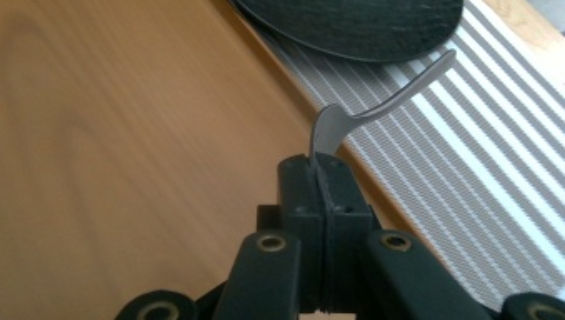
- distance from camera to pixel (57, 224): 166 mm.
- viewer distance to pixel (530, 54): 315 mm.
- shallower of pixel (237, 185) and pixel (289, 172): Pixel (289, 172).
